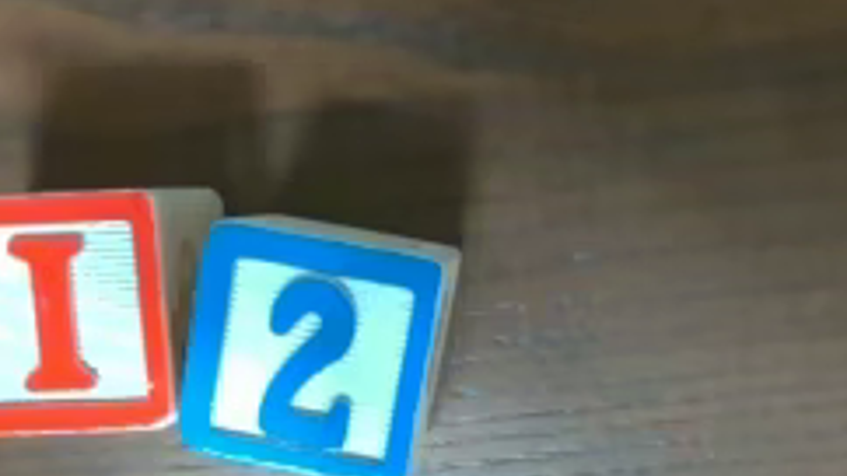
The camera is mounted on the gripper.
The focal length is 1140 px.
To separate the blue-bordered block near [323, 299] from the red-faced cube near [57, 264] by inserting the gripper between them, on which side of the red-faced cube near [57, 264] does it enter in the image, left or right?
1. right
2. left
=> 1
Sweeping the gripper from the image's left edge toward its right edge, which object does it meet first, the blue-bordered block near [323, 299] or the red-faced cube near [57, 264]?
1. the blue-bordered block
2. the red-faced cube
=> 2
